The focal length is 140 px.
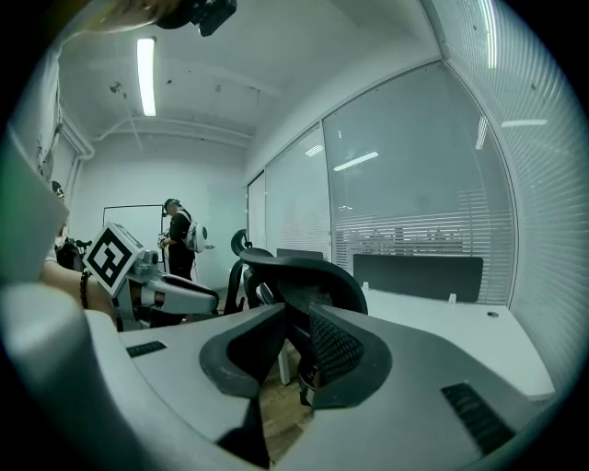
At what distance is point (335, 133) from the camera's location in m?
1.096

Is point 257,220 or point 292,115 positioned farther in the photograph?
point 257,220

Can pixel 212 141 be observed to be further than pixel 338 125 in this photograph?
Yes

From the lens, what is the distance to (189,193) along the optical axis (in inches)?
91.70

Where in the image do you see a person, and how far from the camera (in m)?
[179,240], 1.232 m

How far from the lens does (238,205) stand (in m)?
2.888

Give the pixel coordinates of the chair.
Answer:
(304,277)

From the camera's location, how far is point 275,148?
1922 mm

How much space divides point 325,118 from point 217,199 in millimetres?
2486

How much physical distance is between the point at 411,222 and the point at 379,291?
491 mm

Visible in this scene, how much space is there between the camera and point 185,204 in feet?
7.510

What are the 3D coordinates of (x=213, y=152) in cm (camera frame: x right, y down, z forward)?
(-187.3, -188.0, 257.5)

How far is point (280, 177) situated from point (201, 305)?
1.894 metres

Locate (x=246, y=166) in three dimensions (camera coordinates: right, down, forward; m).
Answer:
(-1.143, -1.589, 2.869)

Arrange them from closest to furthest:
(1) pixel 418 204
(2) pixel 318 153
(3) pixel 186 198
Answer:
(1) pixel 418 204 < (2) pixel 318 153 < (3) pixel 186 198

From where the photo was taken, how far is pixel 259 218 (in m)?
2.402

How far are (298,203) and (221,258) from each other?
2.098 m

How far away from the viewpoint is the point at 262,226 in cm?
228.7

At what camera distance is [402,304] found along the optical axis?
2.268 feet
